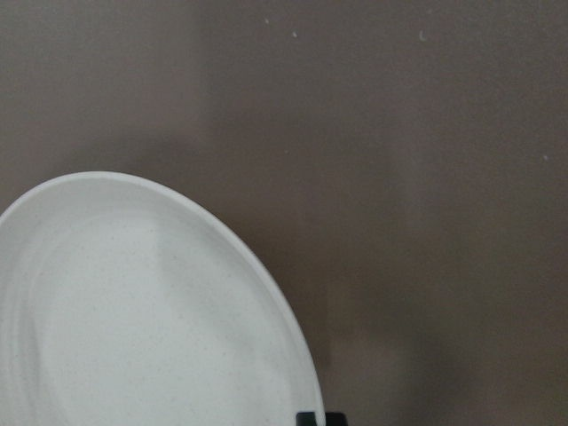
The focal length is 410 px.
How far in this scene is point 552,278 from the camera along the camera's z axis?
0.15 m

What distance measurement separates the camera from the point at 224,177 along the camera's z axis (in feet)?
0.64

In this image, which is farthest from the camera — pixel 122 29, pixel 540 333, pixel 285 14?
pixel 122 29

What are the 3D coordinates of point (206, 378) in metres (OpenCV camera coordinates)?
(-0.038, 0.080, 0.197)

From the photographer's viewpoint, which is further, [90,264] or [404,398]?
[90,264]

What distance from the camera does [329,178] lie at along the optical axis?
0.18m

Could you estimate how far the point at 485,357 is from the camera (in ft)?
0.54

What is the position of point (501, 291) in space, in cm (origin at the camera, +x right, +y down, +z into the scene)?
(8.4, 3.1, 15.9)

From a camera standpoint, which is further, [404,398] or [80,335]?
[80,335]

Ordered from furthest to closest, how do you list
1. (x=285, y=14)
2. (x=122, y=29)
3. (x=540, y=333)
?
(x=122, y=29) > (x=285, y=14) > (x=540, y=333)

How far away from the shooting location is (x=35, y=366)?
0.23 m

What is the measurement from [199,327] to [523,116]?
0.536ft

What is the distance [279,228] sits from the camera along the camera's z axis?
188mm

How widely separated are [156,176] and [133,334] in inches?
3.21

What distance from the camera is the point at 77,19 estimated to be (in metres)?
0.21

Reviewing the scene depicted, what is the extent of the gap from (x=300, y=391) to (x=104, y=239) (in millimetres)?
119

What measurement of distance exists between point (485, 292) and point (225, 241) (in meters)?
0.11

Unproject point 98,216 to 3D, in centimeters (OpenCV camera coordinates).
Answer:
(-9.1, 0.3, 20.0)

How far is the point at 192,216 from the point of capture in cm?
18.4

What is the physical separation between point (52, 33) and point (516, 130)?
232 mm

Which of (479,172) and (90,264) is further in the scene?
(90,264)

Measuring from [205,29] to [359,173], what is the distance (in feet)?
0.32

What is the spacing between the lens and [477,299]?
16.2cm
